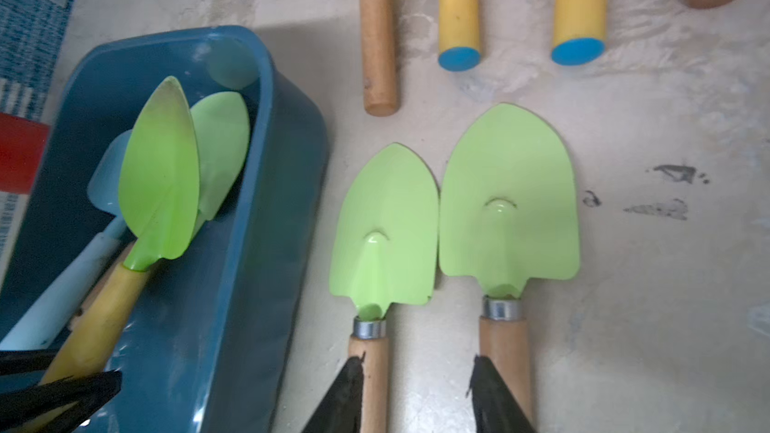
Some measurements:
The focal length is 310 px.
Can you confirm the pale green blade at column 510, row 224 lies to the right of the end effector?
Yes
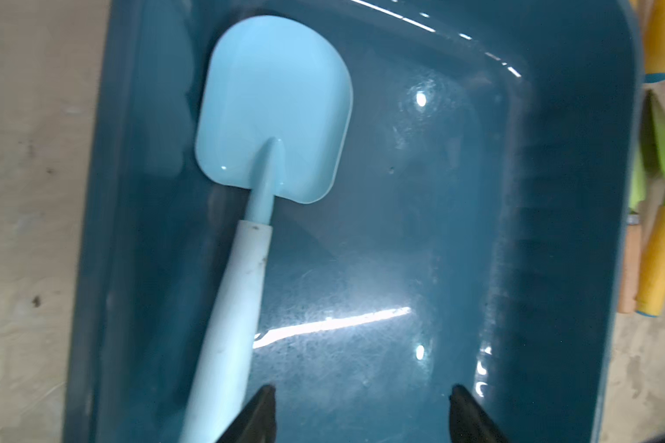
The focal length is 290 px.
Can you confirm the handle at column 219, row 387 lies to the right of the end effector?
No
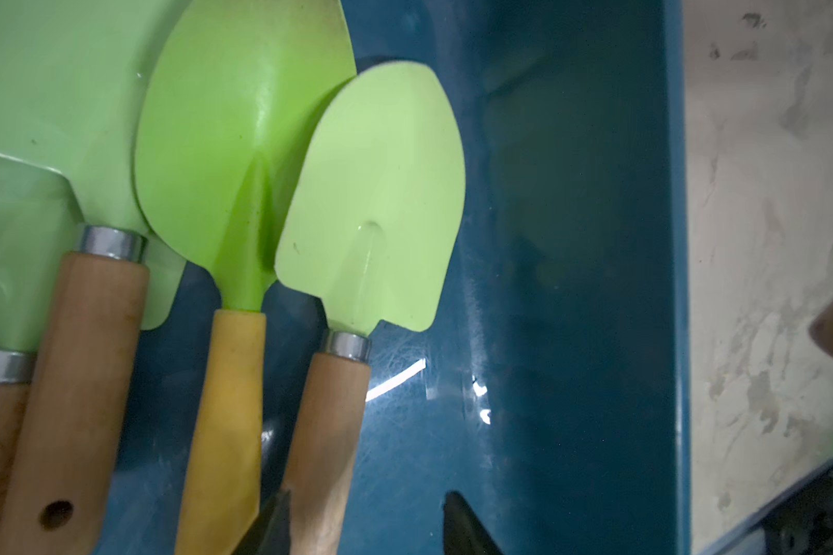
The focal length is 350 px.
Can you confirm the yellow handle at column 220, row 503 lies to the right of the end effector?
No
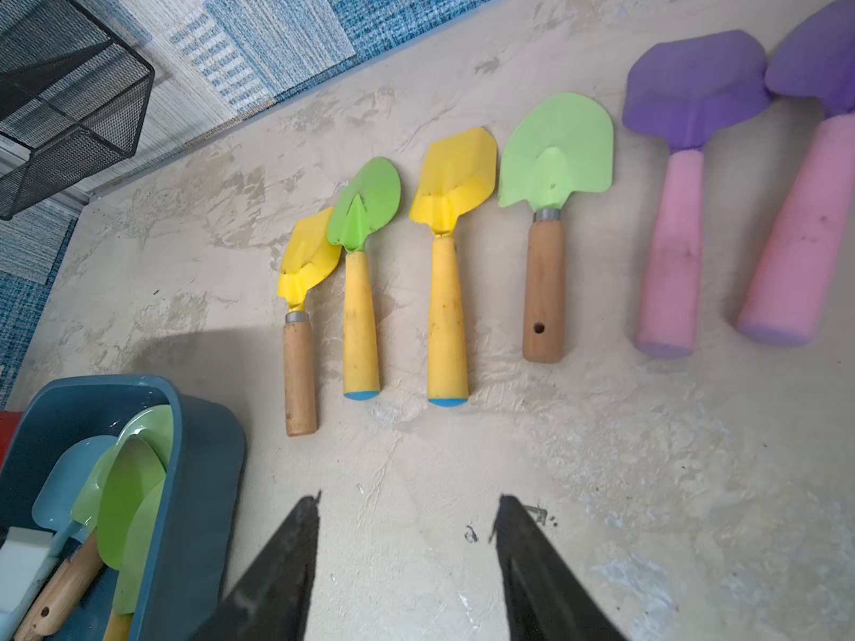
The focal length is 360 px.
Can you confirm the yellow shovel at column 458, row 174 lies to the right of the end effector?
Yes
